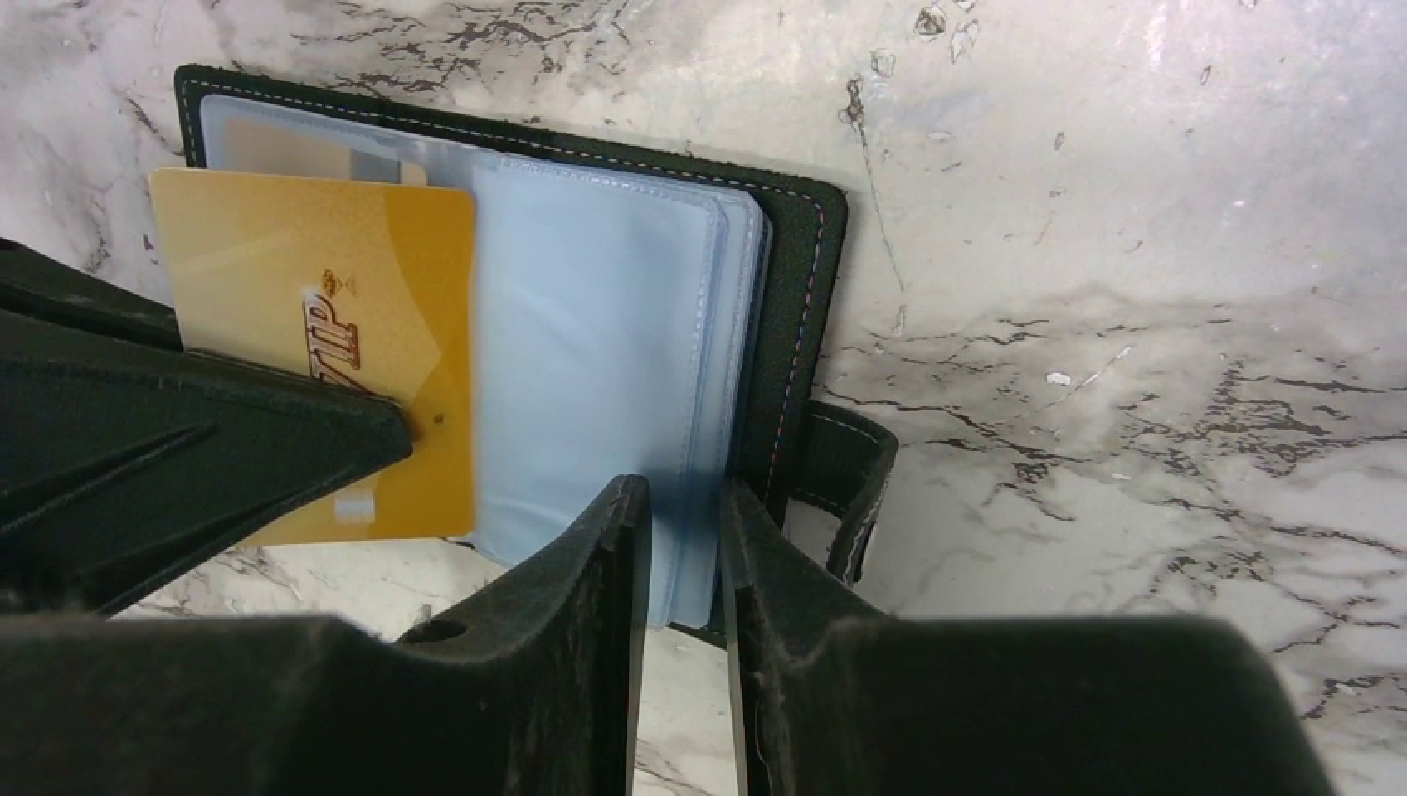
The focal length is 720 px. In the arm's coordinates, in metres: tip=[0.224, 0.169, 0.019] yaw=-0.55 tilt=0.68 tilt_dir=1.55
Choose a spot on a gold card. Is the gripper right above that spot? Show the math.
Gold card: at (314, 264)
Where the gripper would land: (682, 493)
Gap right in the image: about -0.069 m
Gap up in the image: about 0.047 m
Image right, in the arm's axes = (cos(yaw), sin(yaw)) = (cos(-0.55), sin(-0.55)) = (0.853, -0.523)
Image up, in the arm's axes = (-sin(yaw), cos(yaw)) = (0.523, 0.853)
Move = gap right * image right + gap up * image up = -0.069 * (0.853, -0.523) + 0.047 * (0.523, 0.853) = (-0.034, 0.076) m
Target = tip + move = (0.224, 0.169) + (-0.034, 0.076) = (0.190, 0.245) m
Length of the move = sqrt((-0.034)^2 + 0.076^2) = 0.083 m
Lined up (within 0.02 m)? 0.083 >= 0.02, so no
